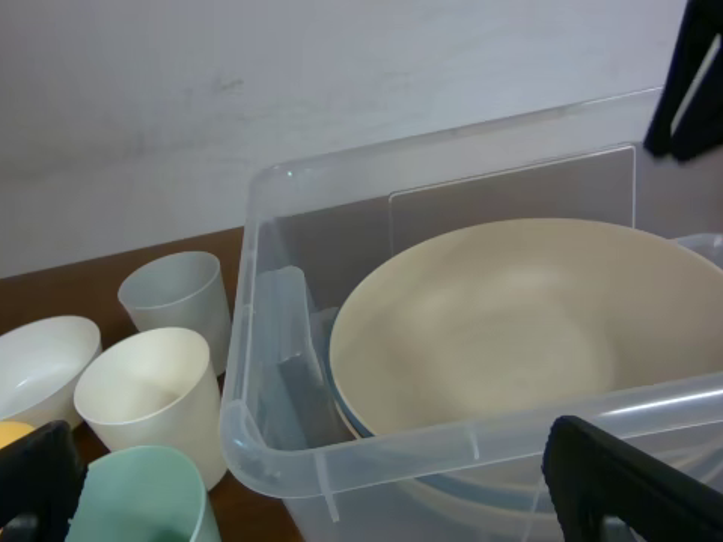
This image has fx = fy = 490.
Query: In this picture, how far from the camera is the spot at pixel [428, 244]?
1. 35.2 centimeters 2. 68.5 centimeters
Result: 1
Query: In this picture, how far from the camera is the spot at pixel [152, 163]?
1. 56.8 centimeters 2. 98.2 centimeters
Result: 1
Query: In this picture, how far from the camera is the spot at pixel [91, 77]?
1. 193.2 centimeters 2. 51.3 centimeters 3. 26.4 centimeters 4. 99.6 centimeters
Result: 2
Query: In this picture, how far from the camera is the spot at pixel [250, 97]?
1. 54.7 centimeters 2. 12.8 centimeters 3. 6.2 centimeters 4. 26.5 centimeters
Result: 1
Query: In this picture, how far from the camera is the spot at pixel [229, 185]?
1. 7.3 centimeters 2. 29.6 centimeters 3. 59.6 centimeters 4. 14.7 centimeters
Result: 3
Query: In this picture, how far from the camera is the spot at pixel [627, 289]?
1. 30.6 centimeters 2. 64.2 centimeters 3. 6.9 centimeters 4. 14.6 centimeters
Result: 1
